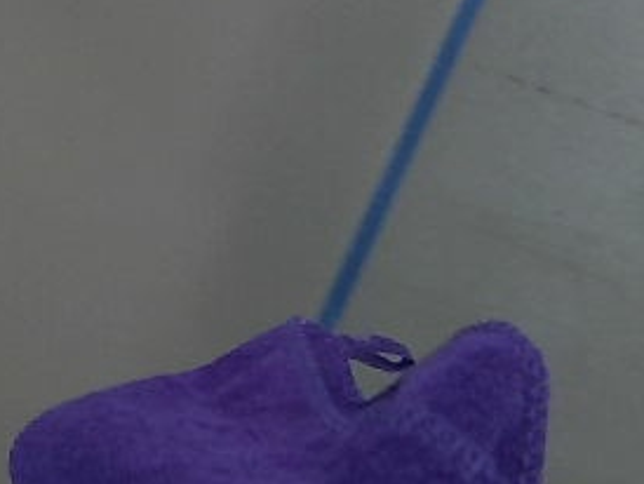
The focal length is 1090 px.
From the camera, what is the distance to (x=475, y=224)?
52.2cm

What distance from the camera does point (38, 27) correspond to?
21.78 inches

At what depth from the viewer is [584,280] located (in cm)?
51.4

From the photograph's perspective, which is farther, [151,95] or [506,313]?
[151,95]

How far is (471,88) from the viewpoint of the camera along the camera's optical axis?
1.777ft

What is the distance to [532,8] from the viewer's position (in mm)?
554

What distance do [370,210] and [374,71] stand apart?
73mm

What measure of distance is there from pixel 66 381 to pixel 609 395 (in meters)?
0.241

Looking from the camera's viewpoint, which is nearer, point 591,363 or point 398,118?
point 591,363

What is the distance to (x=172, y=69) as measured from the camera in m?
0.546

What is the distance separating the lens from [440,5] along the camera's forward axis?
1.820 feet

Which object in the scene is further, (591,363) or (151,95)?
(151,95)

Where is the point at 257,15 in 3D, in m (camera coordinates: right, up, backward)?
(-0.033, 0.117, -0.554)

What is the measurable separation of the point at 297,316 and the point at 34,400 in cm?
12.8

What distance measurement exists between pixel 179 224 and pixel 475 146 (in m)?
0.147

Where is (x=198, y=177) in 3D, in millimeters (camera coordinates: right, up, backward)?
(-60, 31, -529)

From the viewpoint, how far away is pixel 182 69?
1.790ft

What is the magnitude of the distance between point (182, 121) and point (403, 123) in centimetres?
10.9

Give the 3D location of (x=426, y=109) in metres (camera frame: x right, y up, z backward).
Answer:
(0.051, 0.065, -0.539)

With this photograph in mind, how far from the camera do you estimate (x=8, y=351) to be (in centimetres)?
50.4
